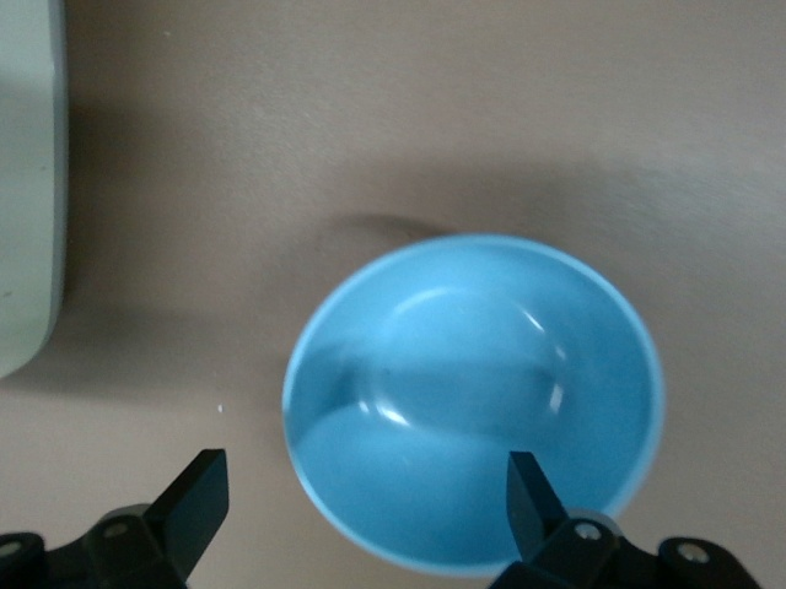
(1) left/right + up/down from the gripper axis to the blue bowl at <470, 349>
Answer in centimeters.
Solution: 4.3 cm to the right / 3.6 cm up
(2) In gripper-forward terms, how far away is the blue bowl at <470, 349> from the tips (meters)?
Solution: 0.049 m
